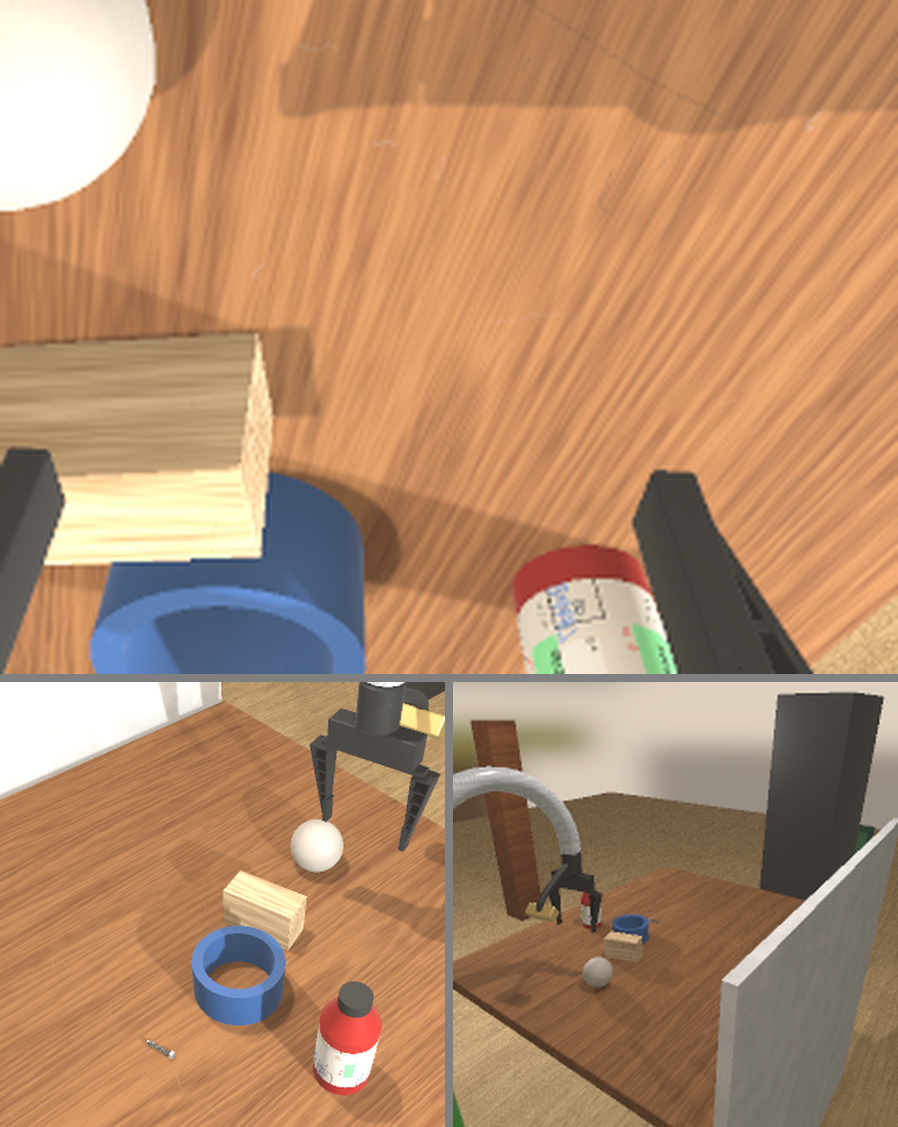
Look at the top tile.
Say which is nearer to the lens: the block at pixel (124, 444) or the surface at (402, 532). the block at pixel (124, 444)
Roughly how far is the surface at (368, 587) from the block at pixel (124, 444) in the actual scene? 166mm
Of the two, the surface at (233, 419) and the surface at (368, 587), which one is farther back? the surface at (368, 587)
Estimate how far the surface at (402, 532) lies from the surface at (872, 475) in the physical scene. 177mm
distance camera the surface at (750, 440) 305mm
